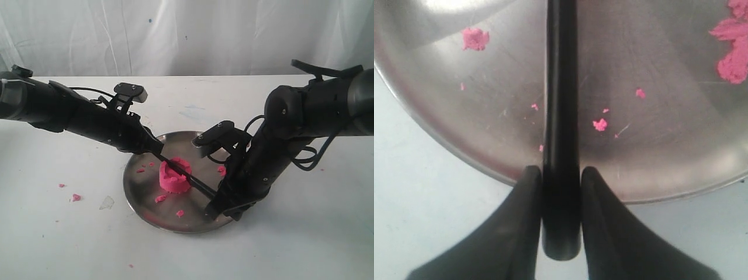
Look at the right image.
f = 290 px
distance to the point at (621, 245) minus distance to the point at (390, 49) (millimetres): -75
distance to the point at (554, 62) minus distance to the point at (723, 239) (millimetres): -30
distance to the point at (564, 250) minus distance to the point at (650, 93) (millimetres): -21
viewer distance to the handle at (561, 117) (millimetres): 126
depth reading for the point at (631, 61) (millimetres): 137
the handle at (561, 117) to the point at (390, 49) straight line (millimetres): 92
